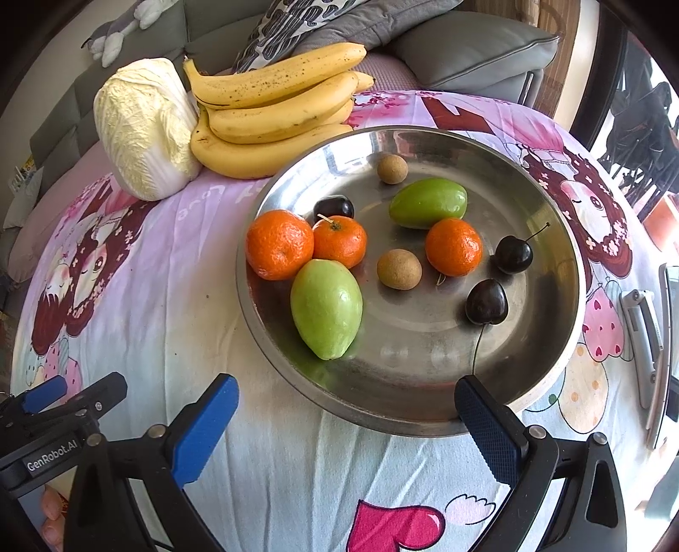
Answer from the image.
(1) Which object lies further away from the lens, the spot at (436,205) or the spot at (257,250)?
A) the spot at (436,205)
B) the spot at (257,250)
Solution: A
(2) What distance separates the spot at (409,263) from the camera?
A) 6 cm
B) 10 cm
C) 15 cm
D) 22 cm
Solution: C
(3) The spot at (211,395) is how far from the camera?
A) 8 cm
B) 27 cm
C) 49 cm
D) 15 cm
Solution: A
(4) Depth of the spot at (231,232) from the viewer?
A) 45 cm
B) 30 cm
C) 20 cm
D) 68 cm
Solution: C
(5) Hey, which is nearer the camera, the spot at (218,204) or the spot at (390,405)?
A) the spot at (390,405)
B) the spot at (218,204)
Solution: A
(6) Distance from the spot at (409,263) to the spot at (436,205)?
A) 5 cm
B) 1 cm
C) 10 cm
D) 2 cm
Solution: A
